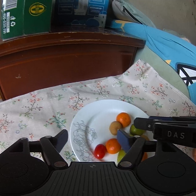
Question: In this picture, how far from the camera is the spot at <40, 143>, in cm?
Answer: 8.0 centimeters

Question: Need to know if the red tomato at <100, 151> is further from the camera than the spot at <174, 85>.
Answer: No

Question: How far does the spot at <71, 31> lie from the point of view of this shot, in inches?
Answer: 8.6 inches

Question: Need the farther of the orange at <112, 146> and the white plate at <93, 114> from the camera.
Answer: The white plate

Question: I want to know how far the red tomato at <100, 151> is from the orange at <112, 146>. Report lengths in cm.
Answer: 2.5 centimeters

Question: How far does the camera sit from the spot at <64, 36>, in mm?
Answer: 216 millimeters

